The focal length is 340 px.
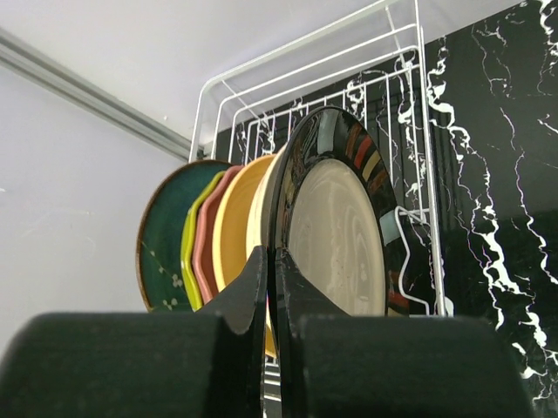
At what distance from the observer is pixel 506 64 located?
38.2 centimetres

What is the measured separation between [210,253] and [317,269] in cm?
11.9

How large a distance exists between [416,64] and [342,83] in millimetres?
105

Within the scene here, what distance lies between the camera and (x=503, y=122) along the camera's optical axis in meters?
0.365

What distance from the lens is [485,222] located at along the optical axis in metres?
0.347

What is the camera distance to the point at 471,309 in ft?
1.086

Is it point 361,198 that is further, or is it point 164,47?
point 164,47

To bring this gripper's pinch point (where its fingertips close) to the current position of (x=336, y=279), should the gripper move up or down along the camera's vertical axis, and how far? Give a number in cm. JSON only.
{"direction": "down", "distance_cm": 2.3}

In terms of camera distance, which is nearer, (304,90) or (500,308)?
(500,308)

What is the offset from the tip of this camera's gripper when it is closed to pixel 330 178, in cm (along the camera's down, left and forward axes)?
(-4.1, -3.4, 6.9)

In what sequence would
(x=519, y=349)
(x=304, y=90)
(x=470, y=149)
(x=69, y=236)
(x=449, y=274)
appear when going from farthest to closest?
(x=304, y=90)
(x=69, y=236)
(x=470, y=149)
(x=449, y=274)
(x=519, y=349)

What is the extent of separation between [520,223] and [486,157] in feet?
0.260

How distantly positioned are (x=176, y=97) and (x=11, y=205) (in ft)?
0.898

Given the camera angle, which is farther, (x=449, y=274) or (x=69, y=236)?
(x=69, y=236)

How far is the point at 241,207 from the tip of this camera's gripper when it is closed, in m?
0.141

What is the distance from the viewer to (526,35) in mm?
379

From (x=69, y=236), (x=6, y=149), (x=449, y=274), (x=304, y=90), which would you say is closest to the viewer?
(x=449, y=274)

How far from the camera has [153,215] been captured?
0.319m

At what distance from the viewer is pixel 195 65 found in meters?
0.480

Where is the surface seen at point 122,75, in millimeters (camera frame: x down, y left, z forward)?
(-201, 231, 494)

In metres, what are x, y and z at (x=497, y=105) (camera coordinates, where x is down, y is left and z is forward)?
(-0.118, -0.241, 0.373)

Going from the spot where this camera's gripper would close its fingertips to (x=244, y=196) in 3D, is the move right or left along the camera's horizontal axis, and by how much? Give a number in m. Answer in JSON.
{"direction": "left", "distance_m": 0.029}

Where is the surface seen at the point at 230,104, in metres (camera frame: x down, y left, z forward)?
(-0.176, 0.081, 0.555)

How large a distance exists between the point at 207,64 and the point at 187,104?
10.1 centimetres

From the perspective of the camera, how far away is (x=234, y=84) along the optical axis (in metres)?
0.513

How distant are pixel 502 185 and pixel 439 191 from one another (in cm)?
6.0

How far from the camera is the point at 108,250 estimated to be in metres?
0.506
